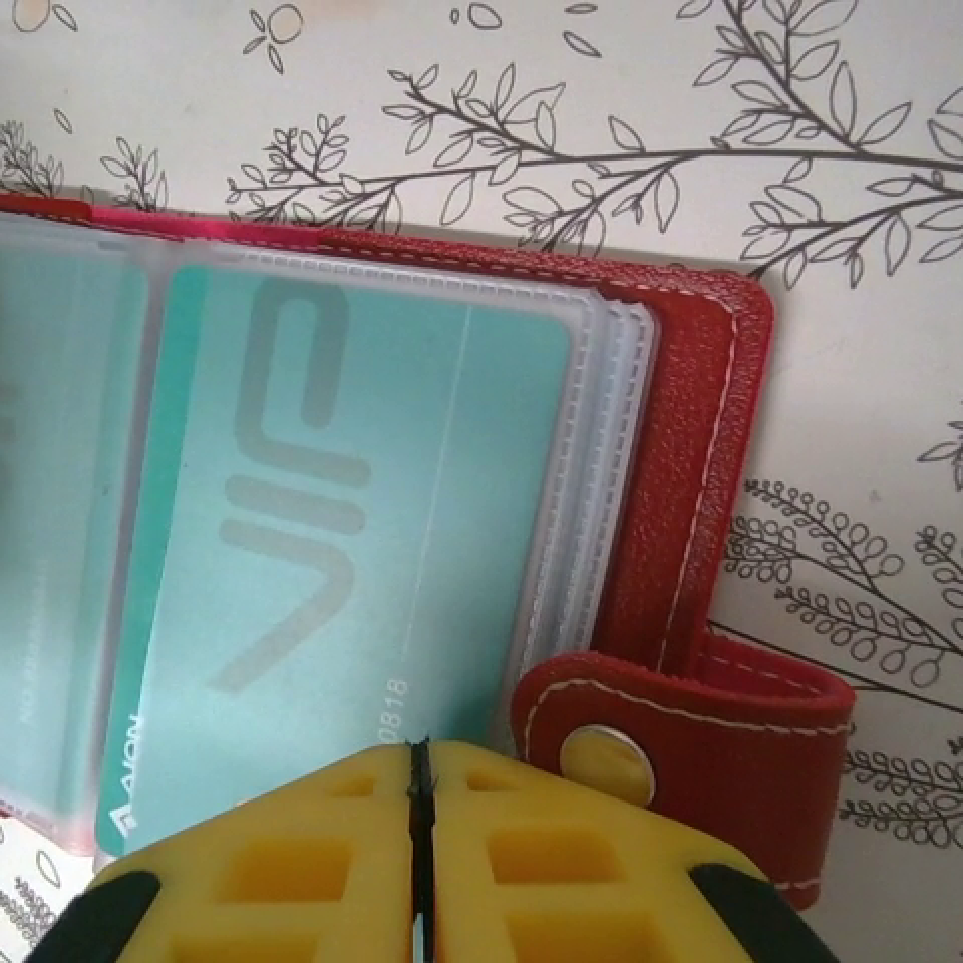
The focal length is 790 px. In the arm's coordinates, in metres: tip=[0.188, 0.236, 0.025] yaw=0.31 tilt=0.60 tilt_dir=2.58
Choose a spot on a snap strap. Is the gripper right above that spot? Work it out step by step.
Snap strap: pixel (707, 745)
Where the gripper would land: (460, 744)
Gap right in the image ≈ 0.033 m
Gap up in the image ≈ 0.011 m
Image right, in the arm's axes = (cos(yaw), sin(yaw)) = (cos(0.31), sin(0.31)) = (0.952, 0.305)
Image up, in the arm's axes = (-sin(yaw), cos(yaw)) = (-0.305, 0.952)
Move = gap right × image right + gap up × image up = 0.033 × (0.952, 0.305) + 0.011 × (-0.305, 0.952) = (0.028, 0.021) m
New position = tip + move = (0.188, 0.236) + (0.028, 0.021) = (0.216, 0.257) m
Distance to move = √(0.028² + 0.021²) = 0.035 m
Lined up (within 0.02 m)? 0.035 ≥ 0.02, so no
